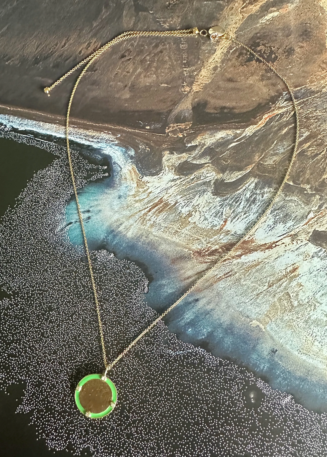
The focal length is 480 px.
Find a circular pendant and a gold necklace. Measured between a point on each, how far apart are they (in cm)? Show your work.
Circular pendant: at (95, 395), depth: about 22.9 cm
Gold necklace: at (99, 385), depth: about 23.2 cm
Gap in the image plane: about 0.5 cm
Depth gap = 23.2 - 22.9 = 0.3 cm
Distance = sqrt(gap in the image plane^2 + depth gap^2) = sqrt(0.5^2 + 0.3^2) = 0.6 cm
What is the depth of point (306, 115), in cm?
29.0
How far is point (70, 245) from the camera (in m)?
0.259
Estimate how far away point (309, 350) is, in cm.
24.4
